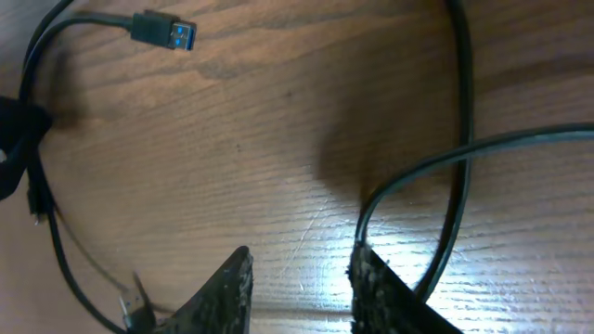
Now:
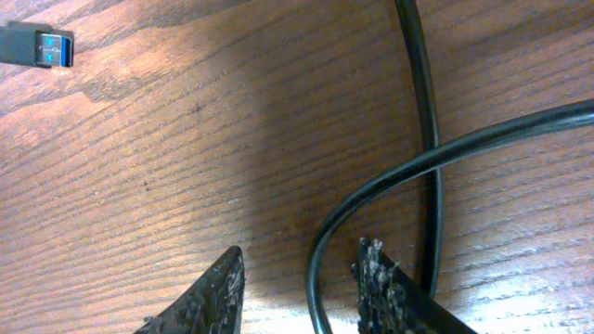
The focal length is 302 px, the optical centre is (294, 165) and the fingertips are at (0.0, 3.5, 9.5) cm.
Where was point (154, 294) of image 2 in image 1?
[233, 230]
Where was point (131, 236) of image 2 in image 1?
[221, 184]
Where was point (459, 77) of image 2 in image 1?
[495, 96]
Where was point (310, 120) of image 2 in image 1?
[375, 114]
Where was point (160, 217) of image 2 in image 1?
[246, 173]
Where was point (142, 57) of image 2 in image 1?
[249, 50]
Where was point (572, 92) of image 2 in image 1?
[578, 116]
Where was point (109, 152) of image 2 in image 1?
[212, 119]
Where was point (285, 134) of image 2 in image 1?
[355, 122]
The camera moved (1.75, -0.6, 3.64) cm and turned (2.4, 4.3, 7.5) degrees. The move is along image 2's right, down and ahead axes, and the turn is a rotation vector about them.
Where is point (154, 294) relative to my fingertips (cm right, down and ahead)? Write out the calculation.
Same point in image 1: (233, 230)
Lens distortion: small
Corrected for the turn = (233, 230) rotated by (-2.4, -4.3, -7.5) degrees = (218, 254)
Shift in x = 218 - 154 = 64 px
Pixels from centre = 218 - 294 = -76 px
Depth = (focal length * move right - pixels from centre * move ahead) / shift = (302 * 1.75 - (-76) * 3.64) / 64 = (528.5 - (-276.64)) / 64 = 805.14 / 64 = 12.6 cm
Right of the camera = (x - centre x) * depth / focal length = (154 - 294) * 12.6 / 302 = -5.8 cm
Down from the camera = (y - centre y) * depth / focal length = (294 - 165) * 12.6 / 302 = 5.4 cm
Offset = (right, down, depth) - fingertips = (-5.8, 5.4, 12.6) - (0.0, 3.5, 9.5) = (-5.8, 1.9, 3.1) cm
Would the fingertips close on that exact spot? no
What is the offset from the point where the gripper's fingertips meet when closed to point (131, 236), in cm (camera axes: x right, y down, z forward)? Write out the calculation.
Same point in image 1: (221, 184)
Lens distortion: small
Corrected for the turn = (221, 184) rotated by (-2.4, -4.3, -7.5) degrees = (200, 208)
Shift in x = 200 - 131 = 69 px
Pixels from centre = 200 - 294 = -94 px
Depth = (focal length * move right - pixels from centre * move ahead) / shift = (302 * 1.75 - (-94) * 3.64) / 69 = (528.5 - (-342.16)) / 69 = 870.66 / 69 = 12.6 cm
Right of the camera = (x - centre x) * depth / focal length = (131 - 294) * 12.6 / 302 = -6.8 cm
Down from the camera = (y - centre y) * depth / focal length = (236 - 165) * 12.6 / 302 = 3.0 cm
Offset = (right, down, depth) - fingertips = (-6.8, 3.0, 12.6) - (0.0, 3.5, 9.5) = (-6.8, -0.5, 3.1) cm
Would the fingertips close on that exact spot? no
